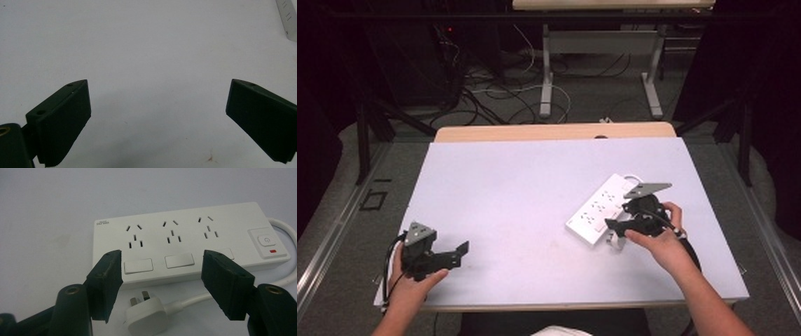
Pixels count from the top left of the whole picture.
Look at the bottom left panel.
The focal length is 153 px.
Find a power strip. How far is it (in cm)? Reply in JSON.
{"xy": [195, 234], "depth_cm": 17.7}
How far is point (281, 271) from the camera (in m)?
0.18
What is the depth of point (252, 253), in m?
0.16
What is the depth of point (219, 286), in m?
0.08
